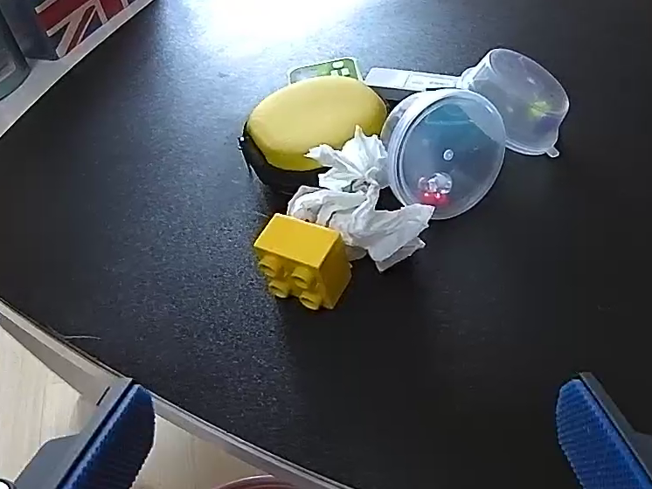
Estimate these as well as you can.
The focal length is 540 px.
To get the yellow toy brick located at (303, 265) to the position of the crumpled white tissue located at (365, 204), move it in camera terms 2.4 cm to the right, 2.4 cm up and 0.1 cm back.
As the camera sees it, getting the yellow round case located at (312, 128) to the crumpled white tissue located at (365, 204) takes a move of 2.5 cm to the right, 4.1 cm down and 5.3 cm back.
